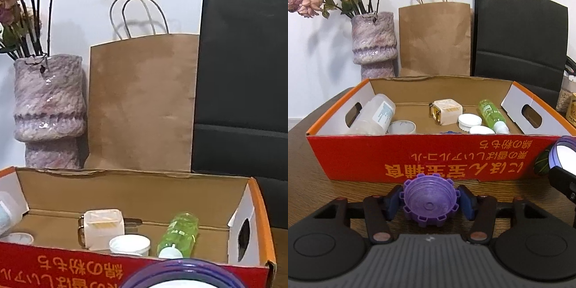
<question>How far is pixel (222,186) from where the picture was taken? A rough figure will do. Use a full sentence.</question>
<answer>Pixel (222,186) sits 40 centimeters from the camera.</answer>
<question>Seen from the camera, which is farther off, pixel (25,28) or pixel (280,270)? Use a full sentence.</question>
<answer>From the camera's viewpoint, the farther of pixel (25,28) and pixel (280,270) is pixel (25,28).</answer>
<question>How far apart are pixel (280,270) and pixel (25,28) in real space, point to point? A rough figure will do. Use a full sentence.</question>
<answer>The actual distance between pixel (280,270) and pixel (25,28) is close to 55 centimeters.</answer>
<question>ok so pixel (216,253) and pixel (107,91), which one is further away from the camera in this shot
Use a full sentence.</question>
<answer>Comparing pixel (216,253) with pixel (107,91), the object at greater depth is pixel (107,91).</answer>
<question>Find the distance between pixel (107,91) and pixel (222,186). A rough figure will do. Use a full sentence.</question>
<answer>The Euclidean distance from pixel (107,91) to pixel (222,186) measures 28 centimeters.</answer>
